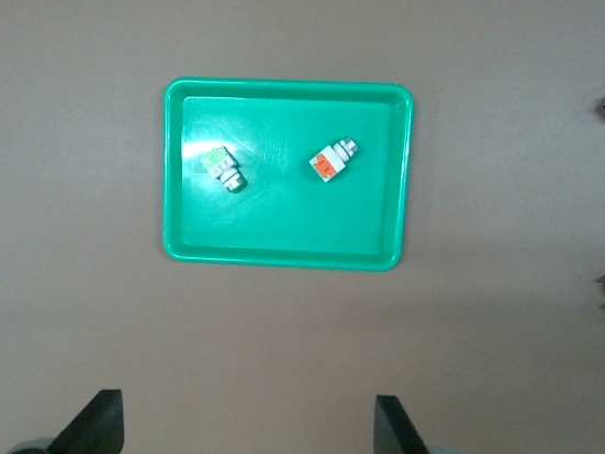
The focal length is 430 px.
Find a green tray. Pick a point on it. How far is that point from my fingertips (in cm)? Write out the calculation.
Where the fingertips would meet: pixel (249, 419), depth ~ 16.4 cm
Green tray: pixel (284, 225), depth ~ 62.3 cm
Forward = object depth - fingertip depth = 62.3 - 16.4 = 45.9 cm
Right of the fingertips ~ 2.2 cm
Down from the fingertips ~ -10.8 cm
Distance = sqrt(forward**2 + right**2 + down**2) = sqrt(45.9**2 + 2.2**2 + (-10.8)**2) = 47.2 cm
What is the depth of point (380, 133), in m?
0.59
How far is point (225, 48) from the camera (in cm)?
58.9
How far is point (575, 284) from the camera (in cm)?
61.7
